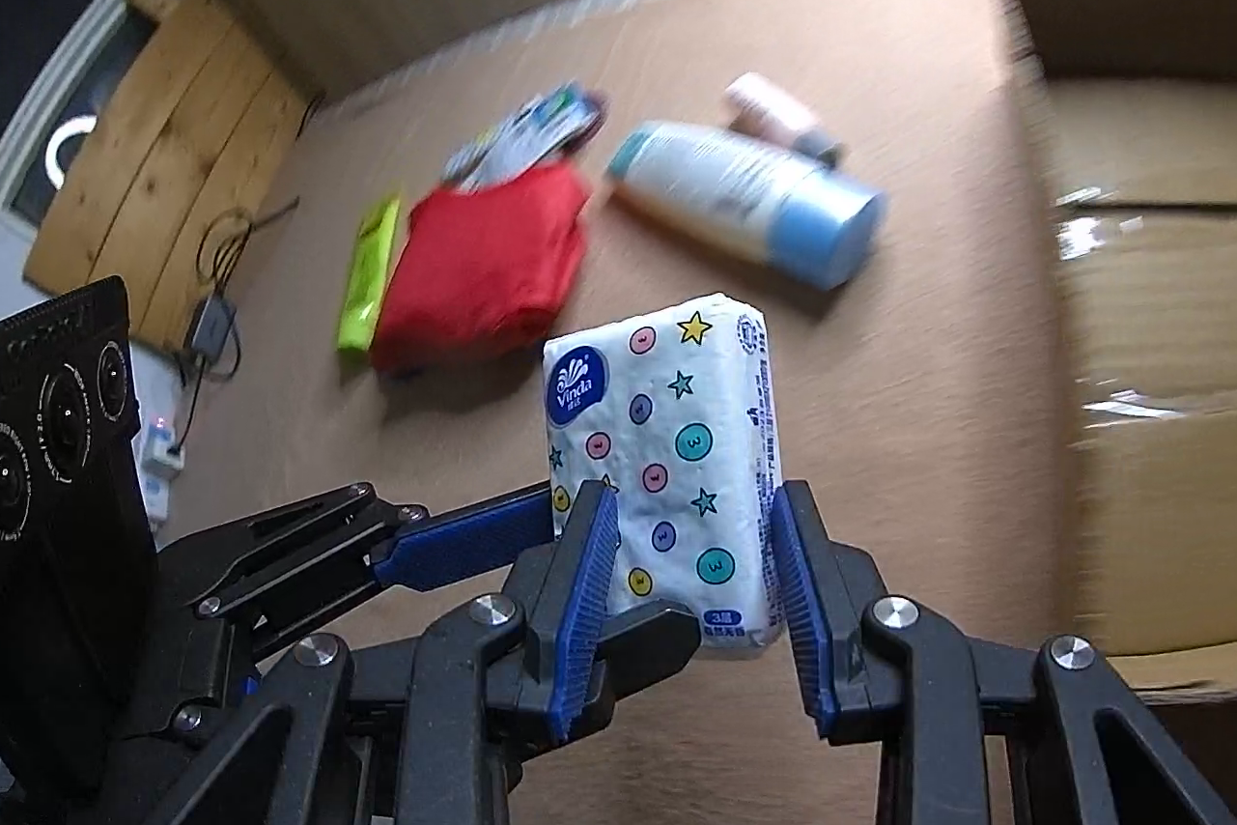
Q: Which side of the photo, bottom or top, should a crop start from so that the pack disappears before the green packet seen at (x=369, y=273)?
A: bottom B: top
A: A
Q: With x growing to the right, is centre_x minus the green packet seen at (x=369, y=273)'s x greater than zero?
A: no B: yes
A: B
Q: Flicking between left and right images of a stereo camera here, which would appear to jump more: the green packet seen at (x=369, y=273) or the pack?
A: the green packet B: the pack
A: B
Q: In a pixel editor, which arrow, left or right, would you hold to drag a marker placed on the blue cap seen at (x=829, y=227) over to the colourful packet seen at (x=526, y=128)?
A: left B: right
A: A
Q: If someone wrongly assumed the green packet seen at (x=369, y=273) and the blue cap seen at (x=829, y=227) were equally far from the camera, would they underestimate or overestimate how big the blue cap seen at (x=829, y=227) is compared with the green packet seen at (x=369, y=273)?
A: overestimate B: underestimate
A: A
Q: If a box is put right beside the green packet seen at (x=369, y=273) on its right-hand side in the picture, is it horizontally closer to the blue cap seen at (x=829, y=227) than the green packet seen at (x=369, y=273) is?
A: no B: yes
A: B
